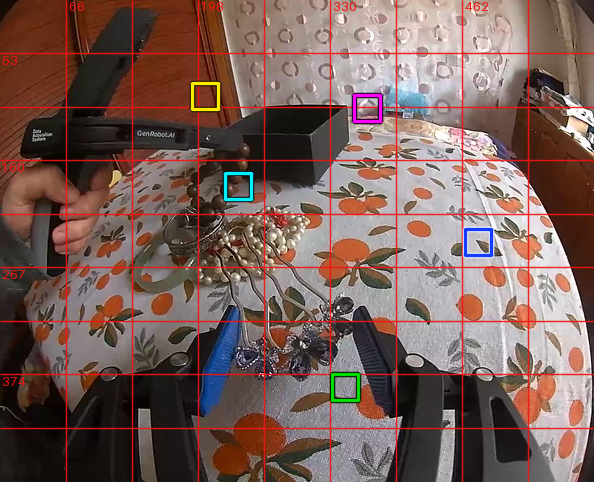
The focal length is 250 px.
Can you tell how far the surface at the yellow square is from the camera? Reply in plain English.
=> Depth: 1110 mm.
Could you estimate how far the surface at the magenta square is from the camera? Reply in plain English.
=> 1808 mm from the camera.
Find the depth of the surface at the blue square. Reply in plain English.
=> The camera is 170 mm from the surface at the blue square.
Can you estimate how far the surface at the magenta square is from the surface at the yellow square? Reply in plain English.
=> Roughly 1317 mm in a straight line.
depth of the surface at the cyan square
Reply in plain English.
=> It's roughly 277 mm from the lens.
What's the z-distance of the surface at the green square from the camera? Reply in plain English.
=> It's roughly 113 mm from the lens.
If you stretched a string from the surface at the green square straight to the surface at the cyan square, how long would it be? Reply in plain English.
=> Roughly 234 mm in a straight line.
